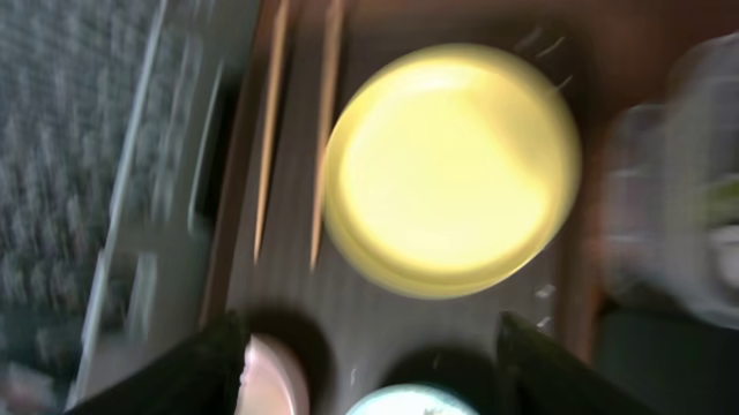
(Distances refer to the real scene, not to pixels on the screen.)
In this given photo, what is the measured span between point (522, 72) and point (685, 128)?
0.368ft

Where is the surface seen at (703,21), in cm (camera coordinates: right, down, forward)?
(23.1, -12.6, 25.4)

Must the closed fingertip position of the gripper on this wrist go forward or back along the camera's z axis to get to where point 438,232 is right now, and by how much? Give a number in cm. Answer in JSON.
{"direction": "forward", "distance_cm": 19.6}

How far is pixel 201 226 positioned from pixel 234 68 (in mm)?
156

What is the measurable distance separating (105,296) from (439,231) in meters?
0.25

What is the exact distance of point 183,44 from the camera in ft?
1.02

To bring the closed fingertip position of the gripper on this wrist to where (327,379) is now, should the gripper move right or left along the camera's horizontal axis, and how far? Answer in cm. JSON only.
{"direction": "left", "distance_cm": 3.1}

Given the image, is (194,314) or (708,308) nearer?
(708,308)

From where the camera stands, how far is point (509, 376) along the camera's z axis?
8.4 cm

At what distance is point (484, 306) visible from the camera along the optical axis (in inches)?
10.80

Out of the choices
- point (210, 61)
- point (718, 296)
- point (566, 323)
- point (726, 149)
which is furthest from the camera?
point (210, 61)

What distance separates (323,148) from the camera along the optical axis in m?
0.33

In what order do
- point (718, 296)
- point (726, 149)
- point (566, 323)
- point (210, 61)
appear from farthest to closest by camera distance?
point (210, 61)
point (566, 323)
point (718, 296)
point (726, 149)

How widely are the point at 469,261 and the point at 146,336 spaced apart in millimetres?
267

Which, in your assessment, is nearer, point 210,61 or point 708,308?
point 708,308

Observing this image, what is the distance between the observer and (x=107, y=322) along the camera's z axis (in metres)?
0.28

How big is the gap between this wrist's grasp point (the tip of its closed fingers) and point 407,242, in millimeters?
205

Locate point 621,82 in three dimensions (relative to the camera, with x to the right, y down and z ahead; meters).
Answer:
(0.182, -0.088, 0.264)

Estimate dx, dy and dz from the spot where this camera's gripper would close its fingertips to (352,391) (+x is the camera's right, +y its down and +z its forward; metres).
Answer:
(-0.010, 0.113, 0.202)

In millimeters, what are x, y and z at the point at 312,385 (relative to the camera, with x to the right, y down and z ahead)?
(-44, 149, 308)

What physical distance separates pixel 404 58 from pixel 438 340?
0.758ft

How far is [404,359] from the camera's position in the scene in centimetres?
28.7

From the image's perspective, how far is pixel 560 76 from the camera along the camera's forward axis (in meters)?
0.28

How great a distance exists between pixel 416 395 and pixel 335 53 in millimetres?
282

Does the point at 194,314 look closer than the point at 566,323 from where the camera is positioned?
No

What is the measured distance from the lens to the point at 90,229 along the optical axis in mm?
293

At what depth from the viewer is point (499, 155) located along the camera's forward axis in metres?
0.28
